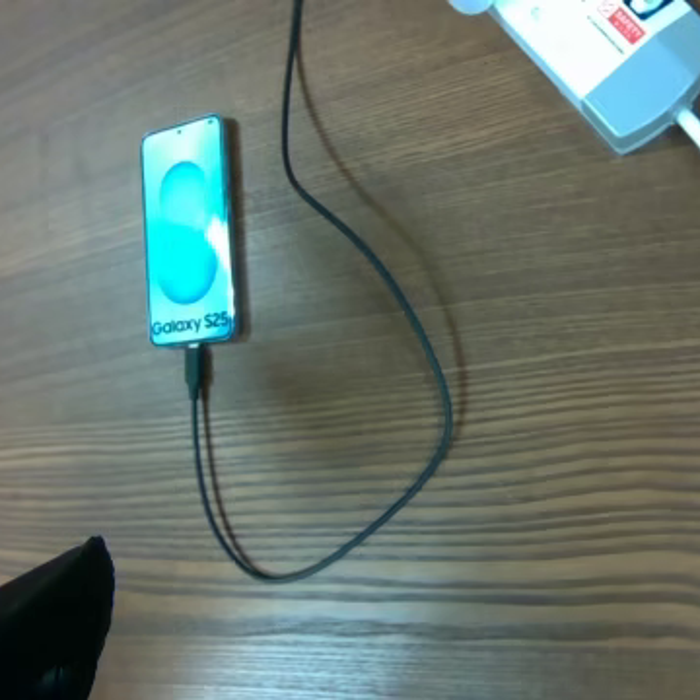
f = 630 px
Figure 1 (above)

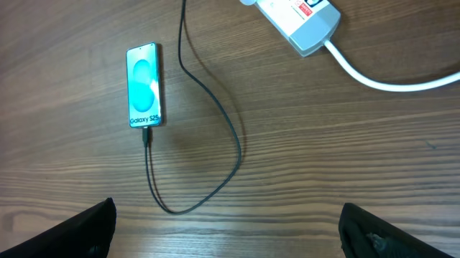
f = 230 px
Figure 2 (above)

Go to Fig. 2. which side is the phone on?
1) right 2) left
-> 2) left
